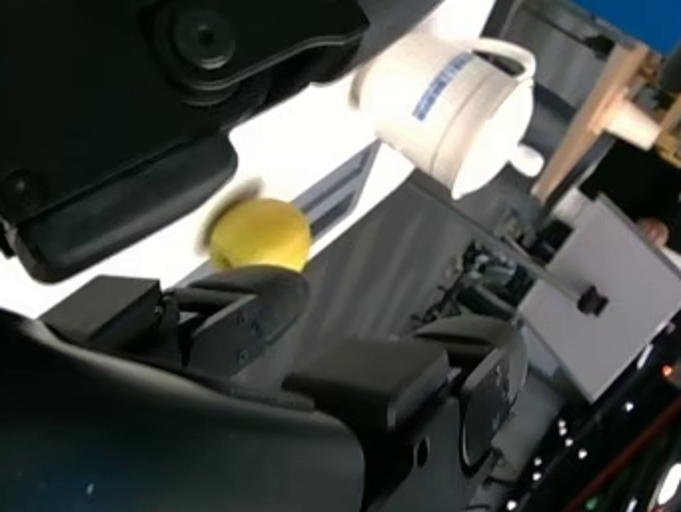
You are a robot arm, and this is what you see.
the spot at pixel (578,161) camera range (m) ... 1.5
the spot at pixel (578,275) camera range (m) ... 1.5
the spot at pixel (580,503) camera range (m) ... 4.1
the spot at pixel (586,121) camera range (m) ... 1.4
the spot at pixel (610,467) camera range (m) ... 4.2
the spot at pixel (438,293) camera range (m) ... 4.5
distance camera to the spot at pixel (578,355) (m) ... 1.5
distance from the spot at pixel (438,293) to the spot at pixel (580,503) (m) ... 1.3
